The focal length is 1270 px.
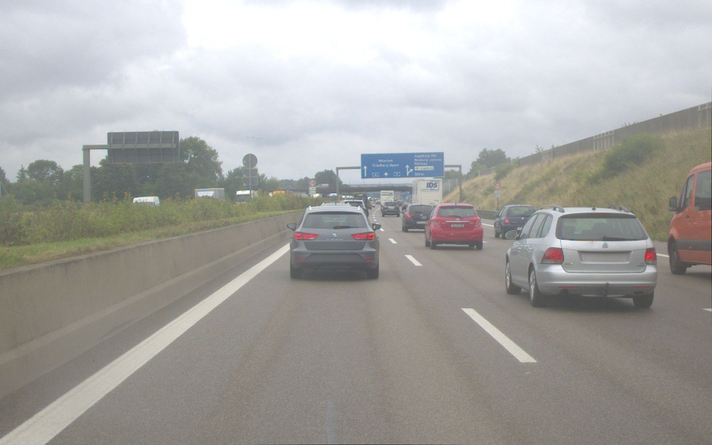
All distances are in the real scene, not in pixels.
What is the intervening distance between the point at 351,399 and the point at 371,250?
1297 cm

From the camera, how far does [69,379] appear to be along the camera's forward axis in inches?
420

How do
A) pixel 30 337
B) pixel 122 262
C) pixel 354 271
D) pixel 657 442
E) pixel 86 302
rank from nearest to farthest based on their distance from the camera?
1. pixel 657 442
2. pixel 30 337
3. pixel 86 302
4. pixel 122 262
5. pixel 354 271

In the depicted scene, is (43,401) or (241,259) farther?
(241,259)

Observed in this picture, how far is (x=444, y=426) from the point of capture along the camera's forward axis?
8.59 m

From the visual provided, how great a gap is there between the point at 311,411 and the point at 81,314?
3.84 meters

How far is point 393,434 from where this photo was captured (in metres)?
8.29

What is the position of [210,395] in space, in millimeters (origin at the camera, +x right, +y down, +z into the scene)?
(-1119, 1377, 9940)

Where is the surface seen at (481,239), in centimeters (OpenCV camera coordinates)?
(392, 65, 3898)

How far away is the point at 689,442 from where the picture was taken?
8.10 metres

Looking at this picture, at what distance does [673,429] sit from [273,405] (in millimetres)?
2922

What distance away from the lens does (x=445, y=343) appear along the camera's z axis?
13.7m

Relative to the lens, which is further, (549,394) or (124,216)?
(124,216)

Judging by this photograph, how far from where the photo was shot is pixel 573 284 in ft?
53.7

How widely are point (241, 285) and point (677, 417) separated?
46.5ft

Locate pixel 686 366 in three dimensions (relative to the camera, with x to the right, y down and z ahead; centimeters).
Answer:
(312, 138, 1192)

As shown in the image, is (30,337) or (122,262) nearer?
(30,337)

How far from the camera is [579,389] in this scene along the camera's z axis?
10.6 meters

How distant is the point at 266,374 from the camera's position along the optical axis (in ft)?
36.2

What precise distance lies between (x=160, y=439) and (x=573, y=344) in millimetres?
6696

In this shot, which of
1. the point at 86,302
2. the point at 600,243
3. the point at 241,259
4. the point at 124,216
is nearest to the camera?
the point at 86,302

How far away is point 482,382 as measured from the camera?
423 inches

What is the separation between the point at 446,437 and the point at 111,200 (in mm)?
20789
